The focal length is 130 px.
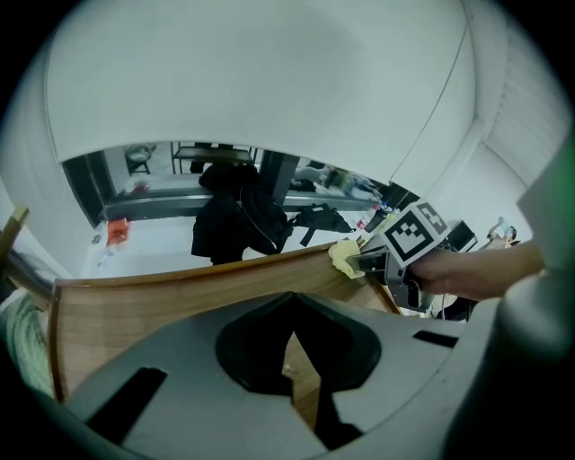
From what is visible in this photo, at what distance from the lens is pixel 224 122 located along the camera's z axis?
0.289 meters

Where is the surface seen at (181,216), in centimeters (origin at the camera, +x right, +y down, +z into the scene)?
(-49.0, -5.2, 52.1)

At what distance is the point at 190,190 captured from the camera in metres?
0.596

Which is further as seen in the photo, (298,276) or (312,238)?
(312,238)

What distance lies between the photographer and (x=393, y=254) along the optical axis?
165 mm

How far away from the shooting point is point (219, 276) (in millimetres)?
181

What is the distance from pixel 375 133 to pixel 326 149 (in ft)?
0.914

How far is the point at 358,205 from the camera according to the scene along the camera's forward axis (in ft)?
3.876

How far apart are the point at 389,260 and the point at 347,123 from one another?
0.506m

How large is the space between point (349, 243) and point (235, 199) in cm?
43.5

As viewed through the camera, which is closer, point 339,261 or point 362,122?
point 339,261

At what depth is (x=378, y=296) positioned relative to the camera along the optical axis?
0.248m

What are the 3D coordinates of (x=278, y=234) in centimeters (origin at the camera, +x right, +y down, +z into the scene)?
(-5.3, 3.3, 60.6)

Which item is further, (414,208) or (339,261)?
(339,261)

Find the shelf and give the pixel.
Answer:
[136, 305]

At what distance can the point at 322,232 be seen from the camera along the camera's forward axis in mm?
787

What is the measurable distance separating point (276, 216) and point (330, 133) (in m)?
0.409

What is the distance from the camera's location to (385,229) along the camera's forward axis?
17.8cm
